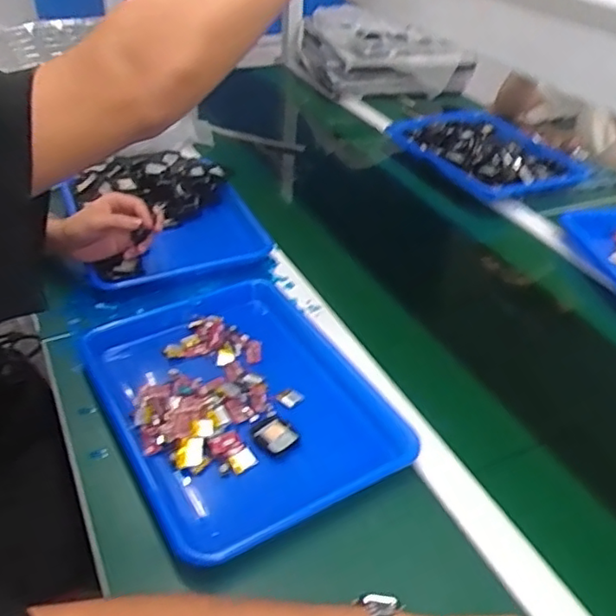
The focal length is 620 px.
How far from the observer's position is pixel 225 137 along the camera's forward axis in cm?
120.4

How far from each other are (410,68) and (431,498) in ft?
3.46

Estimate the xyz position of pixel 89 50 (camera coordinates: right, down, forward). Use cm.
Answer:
(-15.0, -17.7, 42.6)

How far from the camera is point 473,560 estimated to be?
1.787 feet

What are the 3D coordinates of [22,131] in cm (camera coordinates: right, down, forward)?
(-19.8, -12.3, 42.8)

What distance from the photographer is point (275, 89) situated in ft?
5.04

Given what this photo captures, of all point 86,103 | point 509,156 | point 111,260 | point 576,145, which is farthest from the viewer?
point 576,145

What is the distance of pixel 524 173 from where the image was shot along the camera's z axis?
1033 millimetres

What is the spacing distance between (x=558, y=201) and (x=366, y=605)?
0.83 meters

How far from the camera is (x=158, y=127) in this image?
47.2 cm

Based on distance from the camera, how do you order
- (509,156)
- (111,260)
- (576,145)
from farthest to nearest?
(576,145) → (509,156) → (111,260)

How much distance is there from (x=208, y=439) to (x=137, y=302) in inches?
10.00

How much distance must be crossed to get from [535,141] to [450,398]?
634 mm

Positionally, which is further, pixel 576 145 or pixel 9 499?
pixel 576 145

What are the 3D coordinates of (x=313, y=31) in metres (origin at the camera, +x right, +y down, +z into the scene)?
(0.013, -0.645, 1.442)

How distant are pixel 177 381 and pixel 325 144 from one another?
92.9 centimetres

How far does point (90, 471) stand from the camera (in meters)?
0.59

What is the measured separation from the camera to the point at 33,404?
772 mm

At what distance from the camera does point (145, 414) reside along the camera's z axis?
0.62m

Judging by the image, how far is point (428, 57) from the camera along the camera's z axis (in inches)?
52.85

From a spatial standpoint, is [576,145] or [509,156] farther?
[576,145]

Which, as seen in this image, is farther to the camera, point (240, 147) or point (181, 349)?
point (240, 147)

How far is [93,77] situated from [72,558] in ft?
1.75
